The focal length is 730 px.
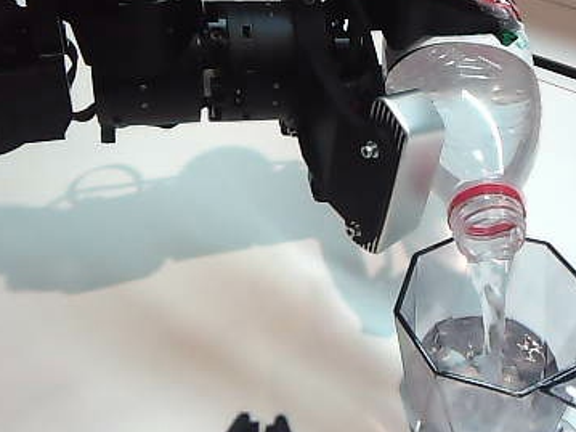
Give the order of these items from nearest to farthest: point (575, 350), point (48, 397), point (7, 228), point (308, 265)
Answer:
point (575, 350) < point (48, 397) < point (308, 265) < point (7, 228)

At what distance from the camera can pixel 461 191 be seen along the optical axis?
299mm

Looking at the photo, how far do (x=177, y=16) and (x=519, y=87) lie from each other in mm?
149

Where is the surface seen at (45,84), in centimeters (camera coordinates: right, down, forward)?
(-10.5, -5.7, 32.1)

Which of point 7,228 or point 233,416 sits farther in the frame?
point 7,228

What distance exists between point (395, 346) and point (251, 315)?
0.086 metres

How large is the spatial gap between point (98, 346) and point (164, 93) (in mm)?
169

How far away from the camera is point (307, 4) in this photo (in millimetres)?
320

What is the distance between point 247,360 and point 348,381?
5.8 centimetres

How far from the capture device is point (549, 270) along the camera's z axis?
0.314m

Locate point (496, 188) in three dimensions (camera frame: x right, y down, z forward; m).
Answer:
(0.085, -0.011, 0.293)

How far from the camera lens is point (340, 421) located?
1.256 ft

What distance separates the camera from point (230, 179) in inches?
20.32

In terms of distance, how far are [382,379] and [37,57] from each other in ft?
0.773

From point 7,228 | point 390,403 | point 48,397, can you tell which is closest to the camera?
point 390,403

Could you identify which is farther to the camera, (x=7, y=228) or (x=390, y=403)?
(x=7, y=228)

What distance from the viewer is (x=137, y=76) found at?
1.069 ft

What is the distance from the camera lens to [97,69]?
0.325 m

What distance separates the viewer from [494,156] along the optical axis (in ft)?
0.972

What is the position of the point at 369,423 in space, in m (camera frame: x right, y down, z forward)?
(0.042, 0.105, 0.380)

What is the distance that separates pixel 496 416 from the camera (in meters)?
0.295

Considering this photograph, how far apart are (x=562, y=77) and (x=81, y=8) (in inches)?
15.40
